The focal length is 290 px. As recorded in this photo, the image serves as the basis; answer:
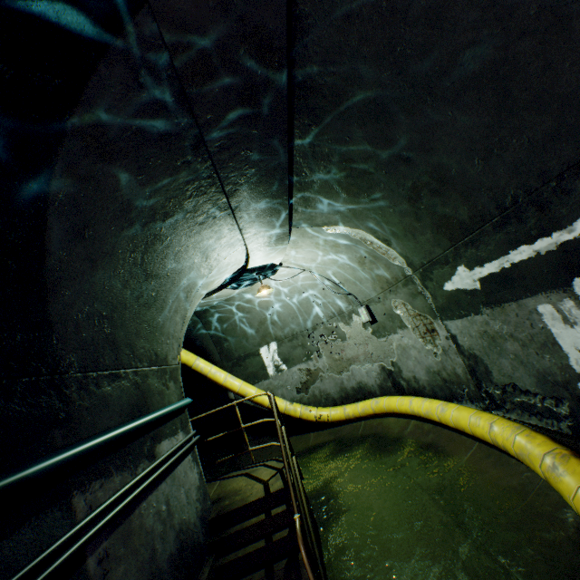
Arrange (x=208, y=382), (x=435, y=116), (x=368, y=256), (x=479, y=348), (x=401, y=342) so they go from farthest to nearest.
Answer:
1. (x=208, y=382)
2. (x=401, y=342)
3. (x=368, y=256)
4. (x=479, y=348)
5. (x=435, y=116)

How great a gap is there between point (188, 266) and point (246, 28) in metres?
3.09

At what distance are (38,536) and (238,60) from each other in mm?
3442

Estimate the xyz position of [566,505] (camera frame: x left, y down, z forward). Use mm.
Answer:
(-2832, 2202, 2967)

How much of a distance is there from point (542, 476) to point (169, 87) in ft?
16.8

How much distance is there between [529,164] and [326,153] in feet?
6.41

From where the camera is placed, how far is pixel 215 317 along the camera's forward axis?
8711 millimetres

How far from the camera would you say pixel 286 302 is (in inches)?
340

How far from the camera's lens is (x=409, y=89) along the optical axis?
8.19 feet

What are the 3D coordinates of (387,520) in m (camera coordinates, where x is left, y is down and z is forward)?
(-1.42, 3.36, 4.22)

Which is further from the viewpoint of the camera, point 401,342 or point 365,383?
point 365,383

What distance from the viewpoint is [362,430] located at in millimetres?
7477

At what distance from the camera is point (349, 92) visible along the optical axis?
264cm

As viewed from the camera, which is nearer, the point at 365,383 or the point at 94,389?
the point at 94,389

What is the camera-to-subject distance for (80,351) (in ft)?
8.52

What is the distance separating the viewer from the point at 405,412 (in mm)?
6480

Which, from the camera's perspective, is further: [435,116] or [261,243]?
[261,243]

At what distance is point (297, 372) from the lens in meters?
9.10

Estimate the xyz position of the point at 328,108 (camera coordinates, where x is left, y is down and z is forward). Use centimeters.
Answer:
(-37, -176, 281)

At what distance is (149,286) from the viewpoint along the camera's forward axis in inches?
143

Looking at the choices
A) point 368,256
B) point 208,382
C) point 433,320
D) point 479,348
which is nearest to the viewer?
point 479,348

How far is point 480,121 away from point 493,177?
57cm

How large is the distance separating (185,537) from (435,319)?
15.9 ft
